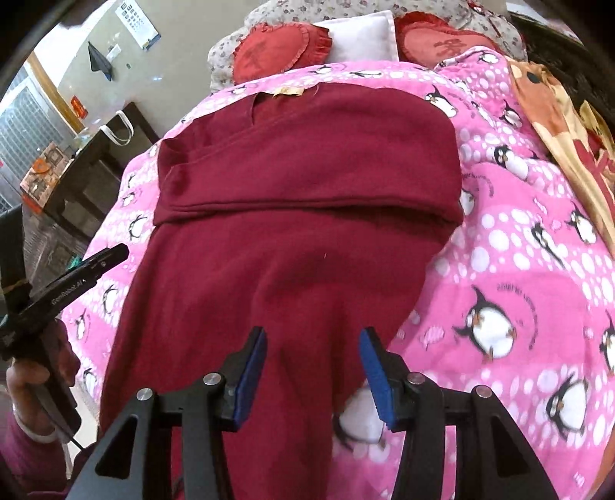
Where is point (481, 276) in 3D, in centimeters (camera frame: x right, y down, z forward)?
(12.9, 0.2, 14.4)

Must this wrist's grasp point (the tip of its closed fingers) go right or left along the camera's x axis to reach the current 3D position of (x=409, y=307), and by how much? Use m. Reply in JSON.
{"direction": "right", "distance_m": 0.067}

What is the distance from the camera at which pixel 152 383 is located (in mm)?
181

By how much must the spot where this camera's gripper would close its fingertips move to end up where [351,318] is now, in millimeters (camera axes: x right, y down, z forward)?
(26, -8, 20)

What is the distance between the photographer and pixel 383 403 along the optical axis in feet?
0.237

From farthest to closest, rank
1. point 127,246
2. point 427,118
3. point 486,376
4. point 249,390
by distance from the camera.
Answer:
1. point 127,246
2. point 427,118
3. point 486,376
4. point 249,390

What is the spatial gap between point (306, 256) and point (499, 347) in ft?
0.484

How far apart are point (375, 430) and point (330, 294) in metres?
0.096

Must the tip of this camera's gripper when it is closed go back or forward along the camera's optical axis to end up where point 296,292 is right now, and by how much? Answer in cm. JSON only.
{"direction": "forward", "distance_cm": 2.6}

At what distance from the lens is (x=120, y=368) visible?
0.193 metres

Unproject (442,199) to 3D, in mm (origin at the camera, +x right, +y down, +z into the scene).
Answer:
(95, -53, 145)

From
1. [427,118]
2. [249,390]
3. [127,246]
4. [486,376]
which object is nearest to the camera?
[249,390]

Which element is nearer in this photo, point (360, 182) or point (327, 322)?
point (327, 322)

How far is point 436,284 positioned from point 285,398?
0.439 feet

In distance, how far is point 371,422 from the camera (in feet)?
0.414

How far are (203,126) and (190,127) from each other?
27mm

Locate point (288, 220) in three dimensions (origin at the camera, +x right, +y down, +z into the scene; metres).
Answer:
(-0.018, -0.046, 0.203)

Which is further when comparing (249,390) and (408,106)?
(408,106)

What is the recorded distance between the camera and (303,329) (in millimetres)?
141

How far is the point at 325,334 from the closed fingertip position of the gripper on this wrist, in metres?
0.013

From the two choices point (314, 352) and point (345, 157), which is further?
point (345, 157)

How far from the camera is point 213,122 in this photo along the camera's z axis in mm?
295

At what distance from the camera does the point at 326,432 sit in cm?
11.9

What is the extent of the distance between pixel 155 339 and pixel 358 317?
0.667 feet

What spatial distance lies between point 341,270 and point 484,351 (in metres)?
0.114

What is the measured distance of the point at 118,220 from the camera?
352mm

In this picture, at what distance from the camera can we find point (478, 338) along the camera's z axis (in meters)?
0.123
